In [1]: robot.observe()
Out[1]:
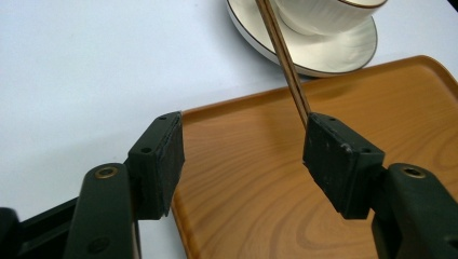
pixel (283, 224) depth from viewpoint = 17.6 centimetres
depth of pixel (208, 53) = 22.4 centimetres
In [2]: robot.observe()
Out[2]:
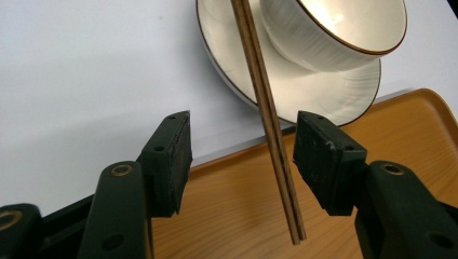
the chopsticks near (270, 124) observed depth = 15.2 centimetres
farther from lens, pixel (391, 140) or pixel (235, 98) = pixel (391, 140)
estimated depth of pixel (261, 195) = 17.1 centimetres
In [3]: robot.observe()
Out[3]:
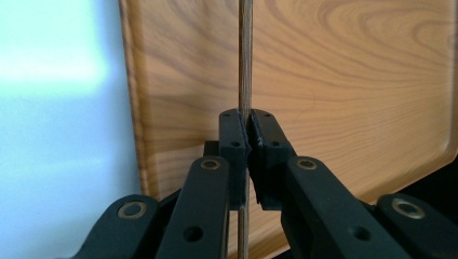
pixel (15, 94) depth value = 8.3 centimetres
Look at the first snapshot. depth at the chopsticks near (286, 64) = 19.6 centimetres
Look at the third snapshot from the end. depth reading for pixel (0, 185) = 13.8 centimetres
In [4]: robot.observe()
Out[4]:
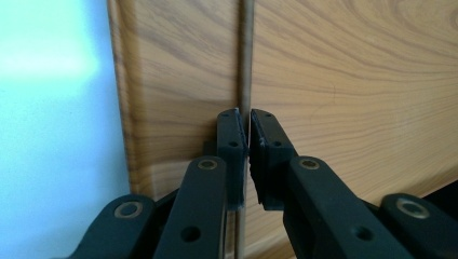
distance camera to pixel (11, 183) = 7.7 centimetres
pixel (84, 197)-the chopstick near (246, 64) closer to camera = pixel (84, 197)
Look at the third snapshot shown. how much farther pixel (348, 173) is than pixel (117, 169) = 8.6 centimetres
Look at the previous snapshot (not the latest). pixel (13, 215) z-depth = 8.5 centimetres
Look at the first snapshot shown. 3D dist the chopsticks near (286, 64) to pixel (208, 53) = 7.6 centimetres
